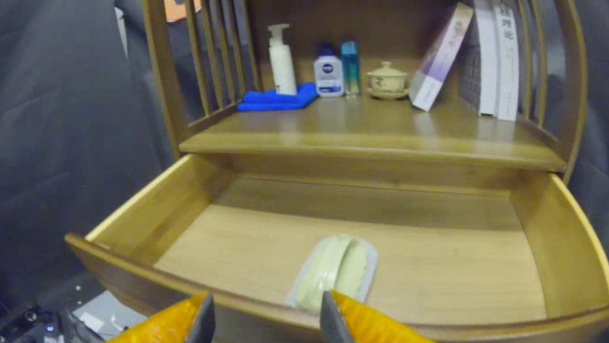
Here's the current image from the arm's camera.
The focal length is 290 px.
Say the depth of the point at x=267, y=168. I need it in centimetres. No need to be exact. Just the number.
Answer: 48
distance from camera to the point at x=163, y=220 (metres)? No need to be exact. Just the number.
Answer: 0.33
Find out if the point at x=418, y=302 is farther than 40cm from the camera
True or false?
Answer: False.
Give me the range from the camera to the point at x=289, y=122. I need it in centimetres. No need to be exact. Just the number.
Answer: 46
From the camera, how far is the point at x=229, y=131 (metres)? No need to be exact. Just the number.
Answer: 0.44
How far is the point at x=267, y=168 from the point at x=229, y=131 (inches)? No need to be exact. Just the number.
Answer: 4
